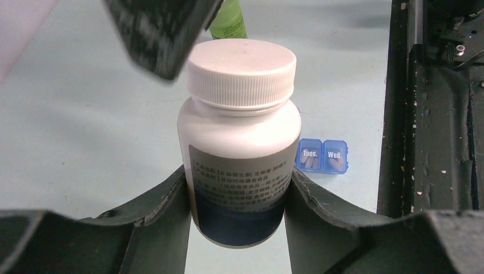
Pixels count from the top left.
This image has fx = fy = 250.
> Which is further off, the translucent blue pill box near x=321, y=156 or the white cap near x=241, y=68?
The translucent blue pill box.
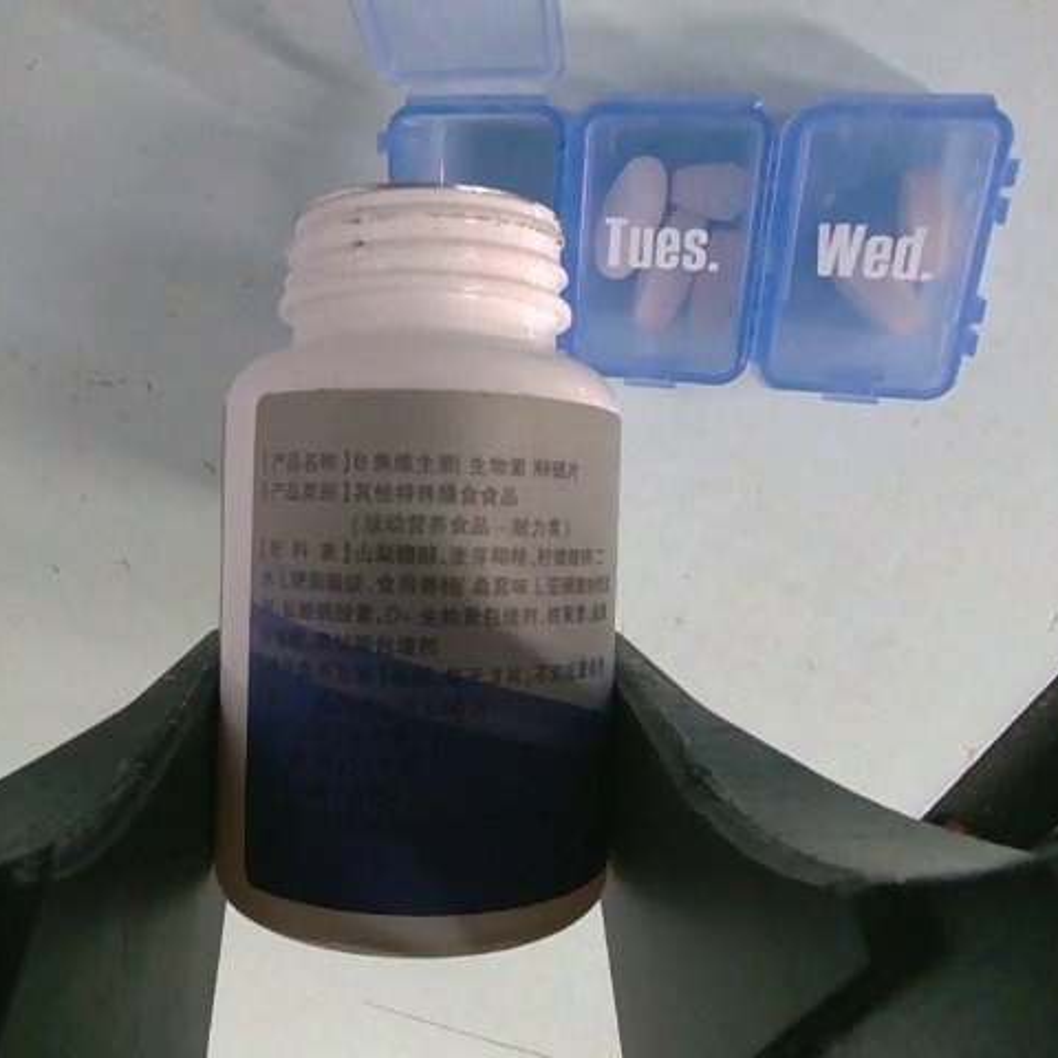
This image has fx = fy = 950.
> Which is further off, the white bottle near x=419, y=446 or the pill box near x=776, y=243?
The pill box.
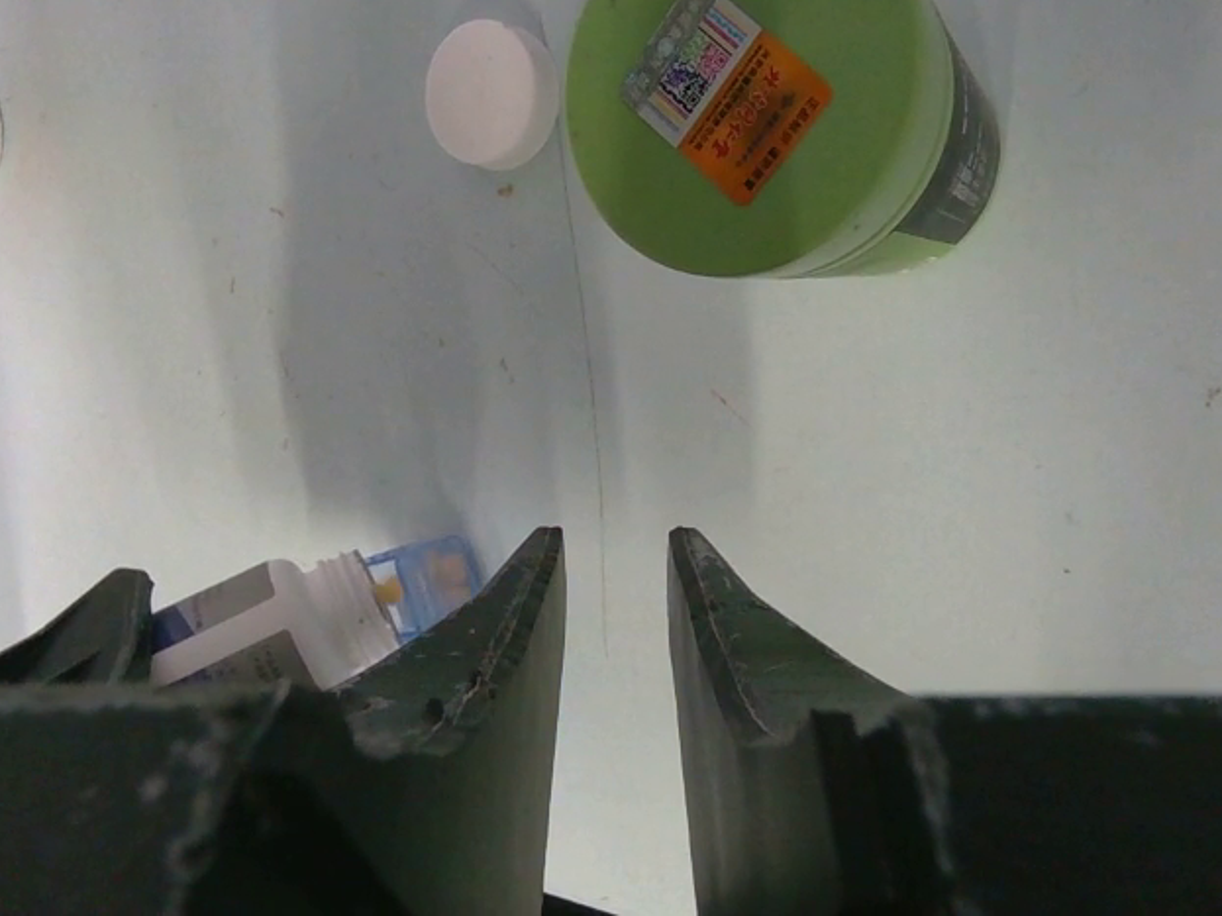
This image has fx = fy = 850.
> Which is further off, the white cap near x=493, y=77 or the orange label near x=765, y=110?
The white cap.
